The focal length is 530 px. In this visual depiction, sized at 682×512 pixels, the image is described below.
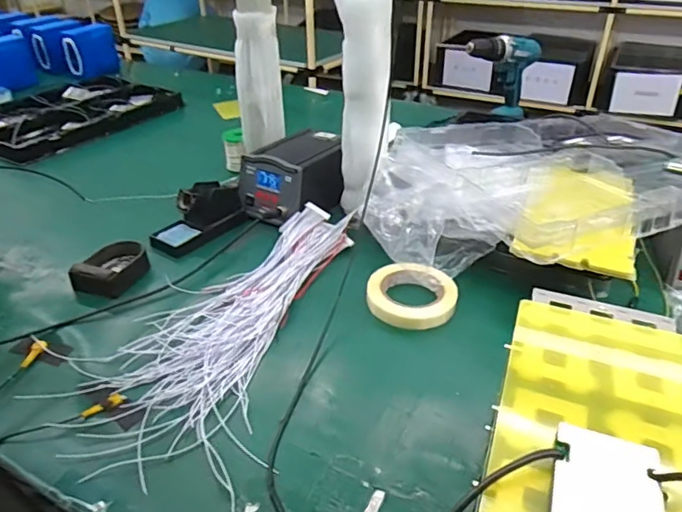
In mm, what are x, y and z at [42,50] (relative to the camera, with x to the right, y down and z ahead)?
(-991, -680, 1756)

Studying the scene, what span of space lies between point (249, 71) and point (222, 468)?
0.627 meters

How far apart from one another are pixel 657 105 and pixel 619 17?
0.437 metres

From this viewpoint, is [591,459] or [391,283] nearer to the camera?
[591,459]

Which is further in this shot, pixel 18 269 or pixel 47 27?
pixel 47 27

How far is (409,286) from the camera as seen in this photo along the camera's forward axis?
737 millimetres

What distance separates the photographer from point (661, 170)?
2.699 feet

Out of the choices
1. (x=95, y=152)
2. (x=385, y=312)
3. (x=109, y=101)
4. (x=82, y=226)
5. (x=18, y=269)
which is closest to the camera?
(x=385, y=312)

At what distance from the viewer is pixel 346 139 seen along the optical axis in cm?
83.9

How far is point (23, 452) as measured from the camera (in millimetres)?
508

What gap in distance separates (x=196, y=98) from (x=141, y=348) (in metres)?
1.036

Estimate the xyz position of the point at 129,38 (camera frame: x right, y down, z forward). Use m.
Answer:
(-1.017, -1.043, 2.552)

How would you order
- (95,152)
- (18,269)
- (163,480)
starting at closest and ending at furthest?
(163,480), (18,269), (95,152)

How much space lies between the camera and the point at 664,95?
243.0 centimetres

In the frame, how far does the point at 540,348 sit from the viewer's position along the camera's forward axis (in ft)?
1.451

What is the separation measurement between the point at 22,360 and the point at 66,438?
0.482ft

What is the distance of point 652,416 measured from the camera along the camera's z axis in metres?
0.382

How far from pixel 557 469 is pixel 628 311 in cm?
19.9

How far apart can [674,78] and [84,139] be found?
8.035 ft

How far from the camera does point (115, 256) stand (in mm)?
786

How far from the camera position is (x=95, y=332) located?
0.664 metres

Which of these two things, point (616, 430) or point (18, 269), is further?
point (18, 269)

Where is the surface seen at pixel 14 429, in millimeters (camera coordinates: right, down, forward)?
(-325, 172, 527)
